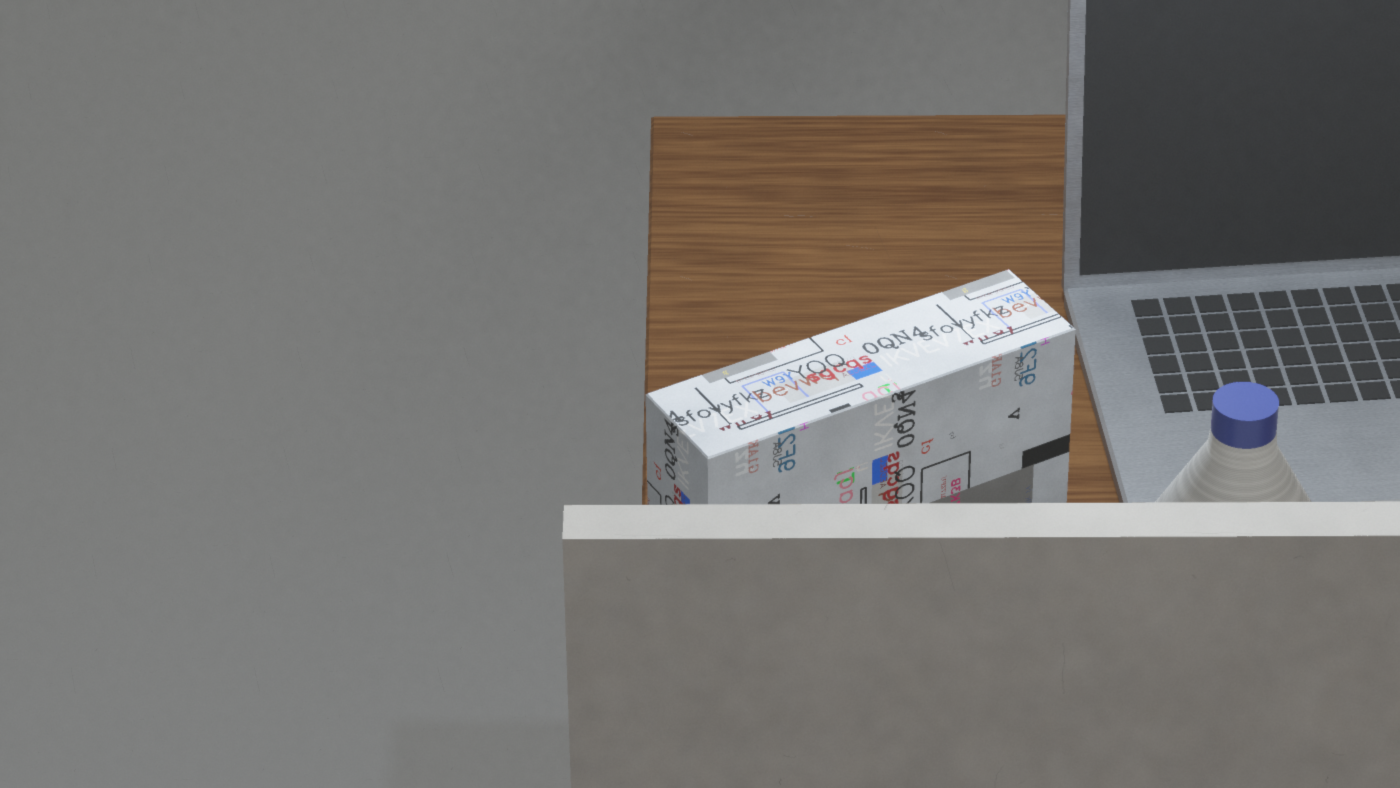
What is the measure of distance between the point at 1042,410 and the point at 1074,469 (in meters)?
0.396

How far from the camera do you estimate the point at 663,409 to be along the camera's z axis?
2013 mm

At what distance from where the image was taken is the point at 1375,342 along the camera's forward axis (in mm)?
2546

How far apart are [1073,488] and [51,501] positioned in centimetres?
158.6

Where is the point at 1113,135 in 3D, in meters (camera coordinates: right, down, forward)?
(0.239, -0.150, 2.547)

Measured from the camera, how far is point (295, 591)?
373.7 cm

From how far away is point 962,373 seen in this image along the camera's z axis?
203.9 cm

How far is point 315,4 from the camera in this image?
14.801 feet

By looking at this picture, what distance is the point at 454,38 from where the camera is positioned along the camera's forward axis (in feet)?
14.618

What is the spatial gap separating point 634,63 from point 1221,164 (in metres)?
1.898

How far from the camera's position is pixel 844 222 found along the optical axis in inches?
105.26

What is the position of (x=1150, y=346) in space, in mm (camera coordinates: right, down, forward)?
(260, -27, 2544)

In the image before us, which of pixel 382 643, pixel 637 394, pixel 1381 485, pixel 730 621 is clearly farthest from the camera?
pixel 637 394

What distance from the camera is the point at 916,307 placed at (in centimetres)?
207.7

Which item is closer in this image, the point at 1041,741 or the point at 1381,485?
the point at 1041,741

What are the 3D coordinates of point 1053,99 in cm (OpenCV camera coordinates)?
(35.0, -29.1, 435.3)

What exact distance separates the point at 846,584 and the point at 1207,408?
929 millimetres

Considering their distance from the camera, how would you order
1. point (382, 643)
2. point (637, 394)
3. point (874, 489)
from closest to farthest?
1. point (874, 489)
2. point (382, 643)
3. point (637, 394)

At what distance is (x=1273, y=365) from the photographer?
2529mm

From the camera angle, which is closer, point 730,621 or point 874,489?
point 730,621

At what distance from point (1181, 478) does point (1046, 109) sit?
2.336 meters

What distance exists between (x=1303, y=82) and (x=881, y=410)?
611mm

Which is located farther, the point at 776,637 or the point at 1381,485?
the point at 1381,485
